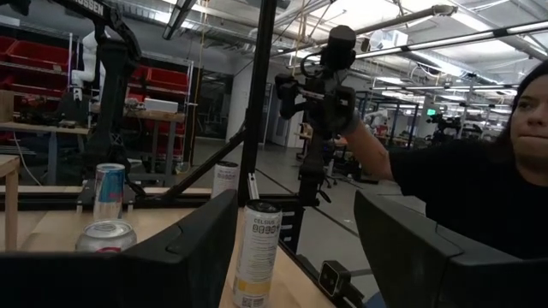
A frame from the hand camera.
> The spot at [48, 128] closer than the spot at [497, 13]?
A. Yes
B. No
A
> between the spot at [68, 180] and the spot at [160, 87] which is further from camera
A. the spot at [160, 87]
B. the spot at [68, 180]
A
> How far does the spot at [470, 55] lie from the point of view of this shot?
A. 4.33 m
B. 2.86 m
A
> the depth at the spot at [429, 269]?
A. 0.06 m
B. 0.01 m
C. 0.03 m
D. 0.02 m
A
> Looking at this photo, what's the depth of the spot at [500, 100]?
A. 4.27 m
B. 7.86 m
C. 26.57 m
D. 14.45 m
A
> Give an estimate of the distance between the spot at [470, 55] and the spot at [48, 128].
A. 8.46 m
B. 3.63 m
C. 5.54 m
C
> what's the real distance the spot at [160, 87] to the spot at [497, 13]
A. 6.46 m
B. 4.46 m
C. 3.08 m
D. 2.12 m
B
